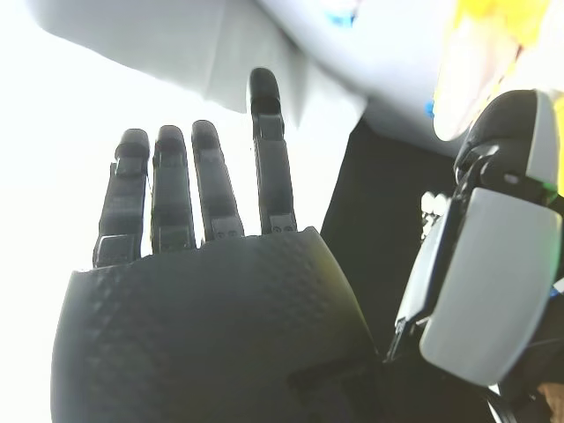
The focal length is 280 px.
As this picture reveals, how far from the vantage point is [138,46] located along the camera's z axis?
0.268 m

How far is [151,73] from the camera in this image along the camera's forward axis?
0.943ft

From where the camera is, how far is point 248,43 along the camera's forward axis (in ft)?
1.188

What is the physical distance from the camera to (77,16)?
0.730 ft

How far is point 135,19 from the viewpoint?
25.6 cm

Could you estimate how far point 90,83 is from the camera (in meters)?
0.250

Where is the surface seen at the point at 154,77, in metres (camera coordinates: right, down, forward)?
(-0.137, -0.160, 0.292)

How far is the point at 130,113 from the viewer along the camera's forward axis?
28.9 cm

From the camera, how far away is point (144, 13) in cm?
25.9

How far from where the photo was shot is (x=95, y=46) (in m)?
0.241
